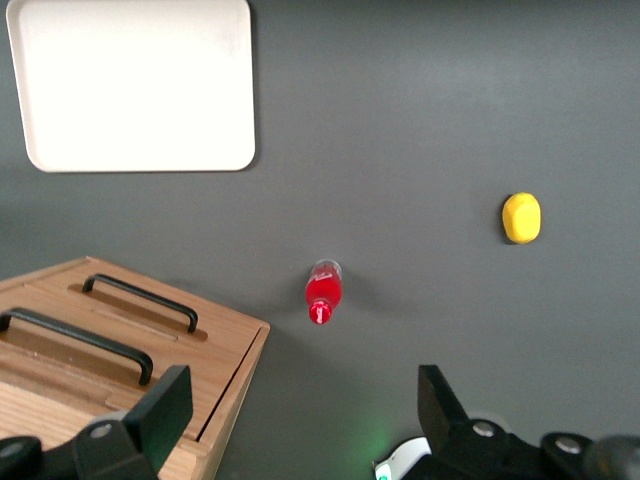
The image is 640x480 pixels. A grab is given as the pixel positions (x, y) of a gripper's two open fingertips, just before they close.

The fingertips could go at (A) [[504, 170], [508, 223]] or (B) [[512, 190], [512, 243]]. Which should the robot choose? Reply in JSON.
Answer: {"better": "B", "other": "finger_hits_object"}

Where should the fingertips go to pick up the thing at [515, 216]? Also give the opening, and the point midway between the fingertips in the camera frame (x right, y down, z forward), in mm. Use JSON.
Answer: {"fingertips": [[490, 220], [545, 213]], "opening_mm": 89, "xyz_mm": [312, -37, 621]}

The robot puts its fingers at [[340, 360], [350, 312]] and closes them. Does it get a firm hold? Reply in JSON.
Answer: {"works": false, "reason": "misses"}

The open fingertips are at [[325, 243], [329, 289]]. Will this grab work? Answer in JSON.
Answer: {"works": false, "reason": "misses"}

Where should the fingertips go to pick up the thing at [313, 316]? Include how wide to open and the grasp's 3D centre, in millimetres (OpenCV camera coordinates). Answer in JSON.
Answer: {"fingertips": [[292, 310], [347, 294]], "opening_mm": 75, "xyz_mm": [-6, 81, 504]}

